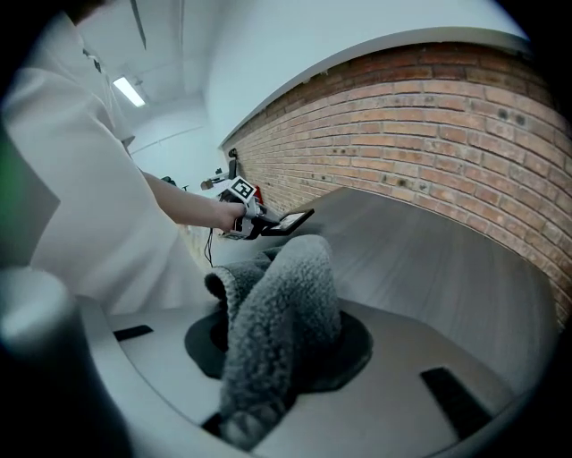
As for the spot at column 343, row 134 and the spot at column 303, row 159, the farther away is the spot at column 303, row 159.
Looking at the spot at column 339, row 192 and the spot at column 404, row 186, the one further back is the spot at column 339, row 192.
Measured from the camera, the spot at column 307, row 146 is ninety centimetres away.
Of the spot at column 386, row 298 and the spot at column 334, row 180, the one nearer the lens is the spot at column 386, row 298.
